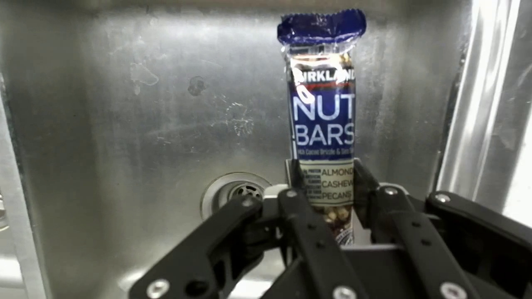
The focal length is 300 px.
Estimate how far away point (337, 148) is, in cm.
14.7
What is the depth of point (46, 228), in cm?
30.9
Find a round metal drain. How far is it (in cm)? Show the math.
Location: (235, 184)
Endpoints: (201, 201), (264, 179)
Size in the image = √((264 - 201)² + (201 - 179)²) = 67 px
Real size ≈ 9.3 cm
Distance from the camera = focal length · real size / size in the image = 300 · 9.3 / 67 = 41.6 cm
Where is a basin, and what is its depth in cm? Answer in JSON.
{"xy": [144, 111], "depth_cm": 37.3}
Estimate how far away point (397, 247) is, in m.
0.094
